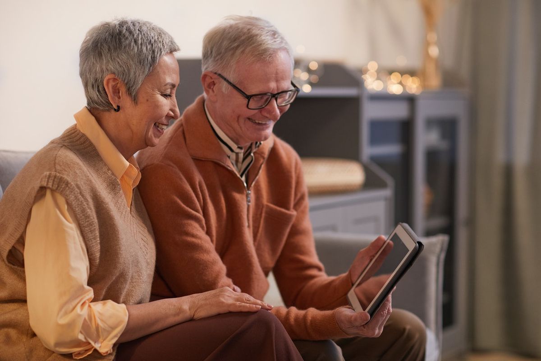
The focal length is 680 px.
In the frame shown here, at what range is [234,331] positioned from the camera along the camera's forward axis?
1.15 m

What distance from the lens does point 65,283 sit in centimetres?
103

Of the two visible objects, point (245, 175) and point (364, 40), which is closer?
point (245, 175)

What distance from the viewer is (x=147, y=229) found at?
4.24 ft

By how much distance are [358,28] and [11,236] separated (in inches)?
97.4

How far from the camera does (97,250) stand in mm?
1095

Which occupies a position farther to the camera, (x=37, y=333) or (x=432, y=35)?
(x=432, y=35)

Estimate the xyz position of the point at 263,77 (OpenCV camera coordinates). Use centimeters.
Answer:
(-2, -21, 140)

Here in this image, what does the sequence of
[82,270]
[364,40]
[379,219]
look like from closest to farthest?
[82,270], [379,219], [364,40]

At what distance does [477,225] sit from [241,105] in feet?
7.72

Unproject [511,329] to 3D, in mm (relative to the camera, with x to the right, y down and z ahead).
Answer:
(1221, 756, 3447)

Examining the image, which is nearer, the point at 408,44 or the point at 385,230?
the point at 385,230

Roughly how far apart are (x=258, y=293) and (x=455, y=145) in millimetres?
2034

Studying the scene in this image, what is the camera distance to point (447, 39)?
3.54 meters

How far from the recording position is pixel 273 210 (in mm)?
1563

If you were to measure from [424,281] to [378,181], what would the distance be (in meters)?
0.81

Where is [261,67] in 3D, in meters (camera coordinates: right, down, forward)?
(-0.02, -0.23, 1.39)

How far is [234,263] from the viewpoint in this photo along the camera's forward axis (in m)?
1.47

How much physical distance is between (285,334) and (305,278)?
469 millimetres

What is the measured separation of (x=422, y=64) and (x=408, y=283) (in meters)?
1.84

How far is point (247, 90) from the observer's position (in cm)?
141

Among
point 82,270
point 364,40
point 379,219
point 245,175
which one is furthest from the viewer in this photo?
point 364,40

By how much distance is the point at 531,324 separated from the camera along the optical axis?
3.37 m
